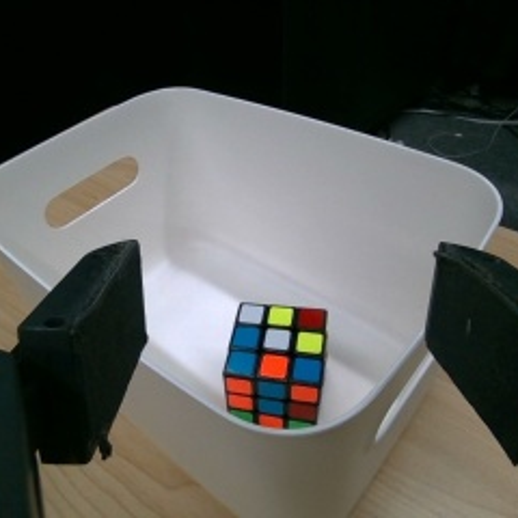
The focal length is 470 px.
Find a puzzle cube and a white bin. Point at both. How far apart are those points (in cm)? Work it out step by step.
Puzzle cube: at (277, 339), depth ≈ 27.6 cm
White bin: at (281, 210), depth ≈ 35.2 cm
Difference in the image plane ≈ 8.4 cm
Depth difference = 35.2 - 27.6 = 7.6 cm
Distance = √(difference in the image plane² + depth difference²) = √(8.4² + 7.6²) = 11.3 cm
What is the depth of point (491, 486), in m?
0.265
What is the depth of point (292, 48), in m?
1.248
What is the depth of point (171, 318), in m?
0.374
